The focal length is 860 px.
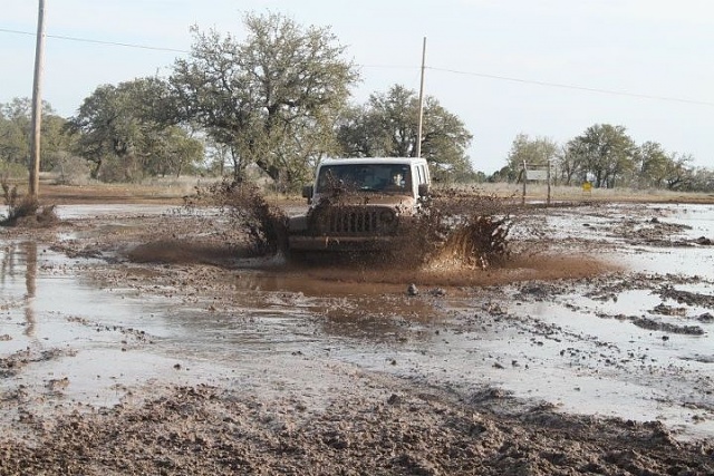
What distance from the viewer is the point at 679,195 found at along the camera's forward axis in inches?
2657

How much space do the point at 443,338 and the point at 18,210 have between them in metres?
16.7

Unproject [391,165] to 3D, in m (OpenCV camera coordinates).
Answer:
(0.58, -1.23, 14.64)

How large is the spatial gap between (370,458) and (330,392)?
1.51m

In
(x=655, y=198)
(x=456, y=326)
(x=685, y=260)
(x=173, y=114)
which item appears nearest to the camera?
(x=456, y=326)

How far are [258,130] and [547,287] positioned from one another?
30.9 metres

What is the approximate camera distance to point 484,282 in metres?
12.9

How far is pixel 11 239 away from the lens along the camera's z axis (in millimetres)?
18859

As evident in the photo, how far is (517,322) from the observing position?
938cm

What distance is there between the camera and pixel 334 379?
6.58 meters

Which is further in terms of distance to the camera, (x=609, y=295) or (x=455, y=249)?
(x=455, y=249)

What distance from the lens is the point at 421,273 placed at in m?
13.3

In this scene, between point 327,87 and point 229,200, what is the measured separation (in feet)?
96.0

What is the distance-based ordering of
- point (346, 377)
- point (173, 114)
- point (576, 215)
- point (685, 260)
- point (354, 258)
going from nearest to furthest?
point (346, 377), point (354, 258), point (685, 260), point (576, 215), point (173, 114)

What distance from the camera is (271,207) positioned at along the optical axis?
1520 cm

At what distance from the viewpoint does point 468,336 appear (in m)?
8.55

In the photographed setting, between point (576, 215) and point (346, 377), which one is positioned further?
point (576, 215)

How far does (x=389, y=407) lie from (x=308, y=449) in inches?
40.6

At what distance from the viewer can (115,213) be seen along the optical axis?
29.3 m

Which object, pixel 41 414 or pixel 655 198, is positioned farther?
pixel 655 198

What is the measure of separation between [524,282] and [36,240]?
11.2 metres

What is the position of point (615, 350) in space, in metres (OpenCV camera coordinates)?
(2.37, 1.03, 7.89)

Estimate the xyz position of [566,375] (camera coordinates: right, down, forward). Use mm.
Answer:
(1666, 1093, 6855)
